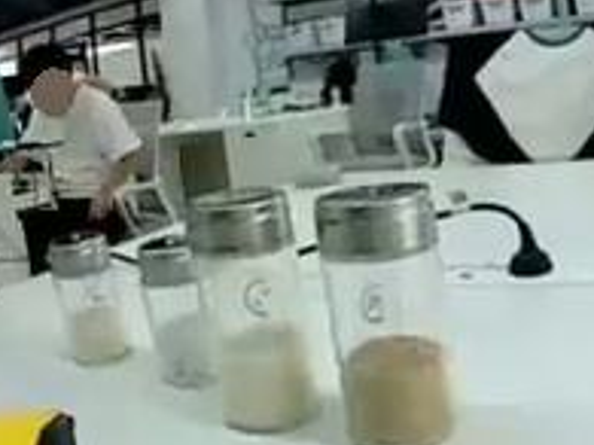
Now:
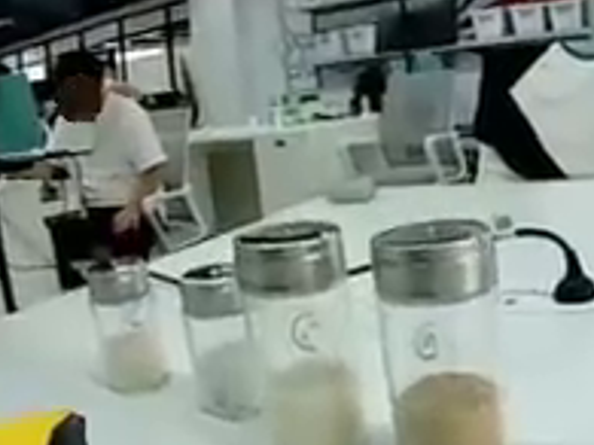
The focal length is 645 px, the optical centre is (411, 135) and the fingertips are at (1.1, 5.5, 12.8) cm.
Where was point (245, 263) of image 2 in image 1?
[195, 226]
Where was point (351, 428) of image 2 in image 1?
[302, 390]
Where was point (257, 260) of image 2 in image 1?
[206, 222]
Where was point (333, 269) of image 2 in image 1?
[280, 232]
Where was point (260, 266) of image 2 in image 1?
[209, 228]
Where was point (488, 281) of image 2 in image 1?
[428, 239]
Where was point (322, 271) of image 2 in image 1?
[269, 233]
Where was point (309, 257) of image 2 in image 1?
[257, 219]
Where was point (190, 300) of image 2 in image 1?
[147, 271]
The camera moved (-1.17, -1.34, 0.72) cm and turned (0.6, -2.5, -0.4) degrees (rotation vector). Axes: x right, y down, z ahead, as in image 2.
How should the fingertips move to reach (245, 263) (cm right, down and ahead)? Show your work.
In image 1: (195, 226)
Lens distortion: small
Without the rotation = (195, 226) rotated by (-0.6, 2.5, 0.4) degrees = (225, 230)
Disparity in y = 230 − 263 = -33 px
Pixels from centre = 230 − 135 = 95 px
Depth = (focal length × move down − pixels from centre × move ahead) ÷ disparity = (645 × (-1.34) − 95 × 0.72) ÷ (-33) = (-864.3 − 68.4) ÷ (-33) = -932.7 ÷ (-33) = 28.3 cm
Right of the camera ≈ -7.6 cm
Down from the camera ≈ 5.8 cm
Offset = (right, down, depth) − fingertips = (-7.6, 5.8, 28.3) − (1.1, 5.5, 12.8) = (-8.7, 0.3, 15.5) cm
Between the fingers? no
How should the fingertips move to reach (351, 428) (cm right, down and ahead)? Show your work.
In image 1: (302, 390)
Lens distortion: too large to triangulate
Depth by eye ≈ 29.9 cm
Right of the camera ≈ -3.0 cm
Down from the camera ≈ 14.7 cm
Offset = (right, down, depth) − fingertips = (-3.0, 14.7, 29.9) − (1.1, 5.5, 12.8) = (-4.1, 9.2, 17.1) cm
Between the fingers? no
